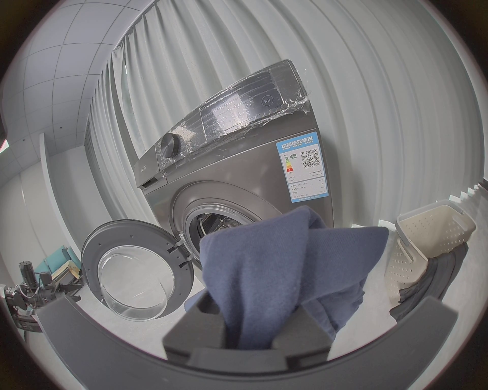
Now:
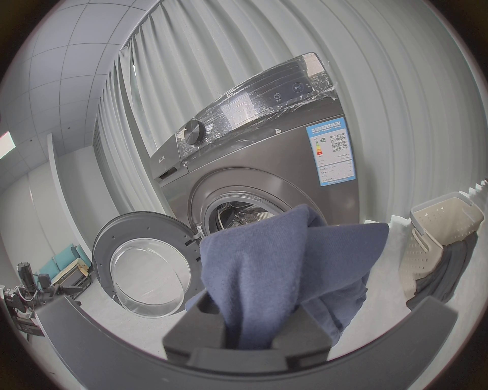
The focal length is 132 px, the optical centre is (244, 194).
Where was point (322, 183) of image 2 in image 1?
[293, 200]
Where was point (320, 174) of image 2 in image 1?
[290, 190]
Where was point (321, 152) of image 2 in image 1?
[291, 168]
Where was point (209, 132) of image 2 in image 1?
[183, 145]
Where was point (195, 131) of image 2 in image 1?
[170, 144]
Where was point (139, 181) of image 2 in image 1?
[128, 183]
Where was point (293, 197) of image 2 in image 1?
[265, 211]
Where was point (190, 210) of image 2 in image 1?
[172, 218]
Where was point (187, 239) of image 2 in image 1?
[169, 246]
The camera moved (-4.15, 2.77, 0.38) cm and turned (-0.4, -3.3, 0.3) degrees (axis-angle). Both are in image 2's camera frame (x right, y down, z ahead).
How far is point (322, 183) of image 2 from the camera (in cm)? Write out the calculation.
Match in image 1: (293, 200)
Lens distortion: too large to triangulate
Depth by eye ≈ 22.3 cm
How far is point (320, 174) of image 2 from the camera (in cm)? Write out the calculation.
Match in image 1: (290, 190)
Lens distortion: too large to triangulate
Depth by eye ≈ 21.8 cm
